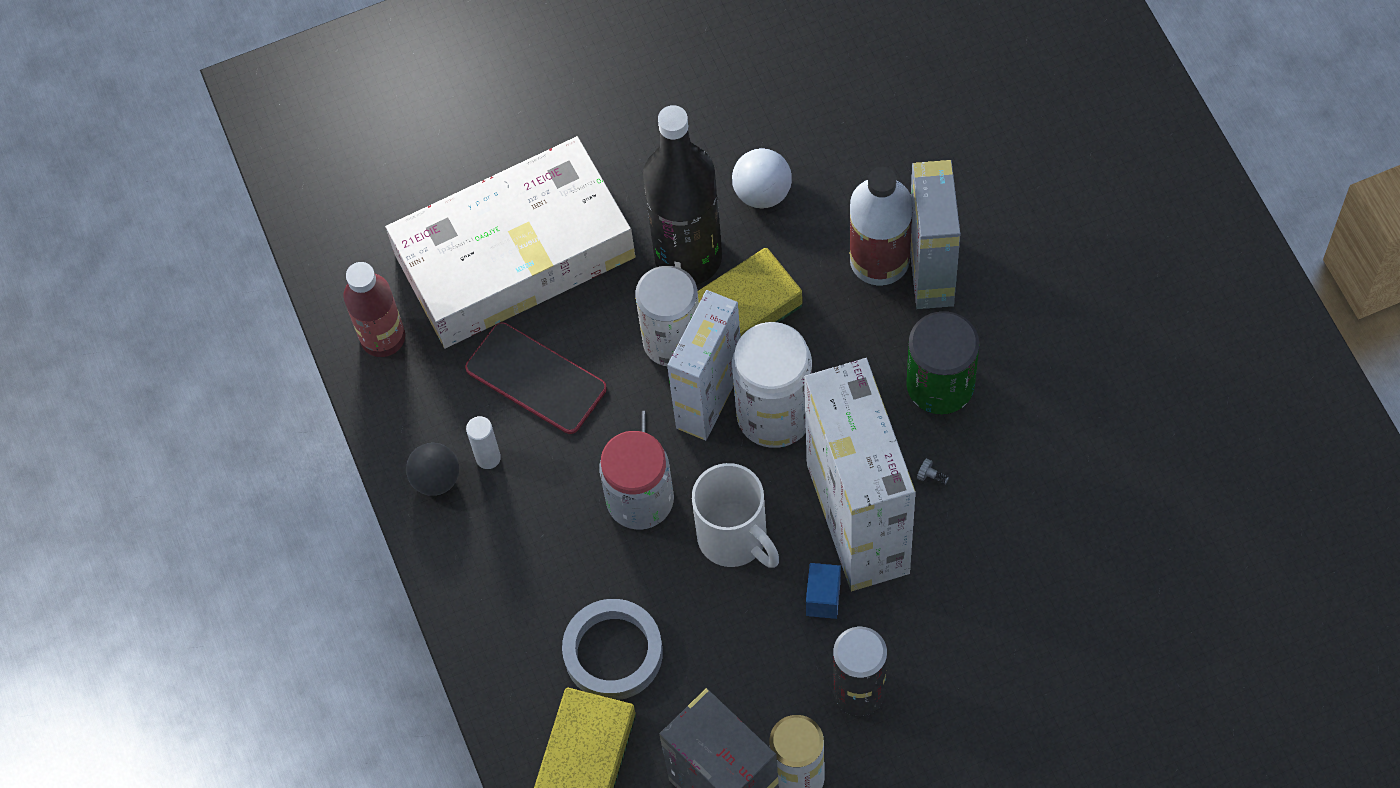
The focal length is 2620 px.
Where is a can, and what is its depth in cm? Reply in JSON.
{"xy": [942, 362], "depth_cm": 273.8}
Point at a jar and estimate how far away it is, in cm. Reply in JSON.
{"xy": [771, 384], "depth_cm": 269.0}
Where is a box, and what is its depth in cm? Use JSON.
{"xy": [859, 474], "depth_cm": 256.2}
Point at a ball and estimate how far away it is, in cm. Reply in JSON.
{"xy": [432, 469], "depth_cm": 277.7}
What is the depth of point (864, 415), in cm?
258.8
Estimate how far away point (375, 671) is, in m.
3.60
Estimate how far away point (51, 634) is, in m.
3.64
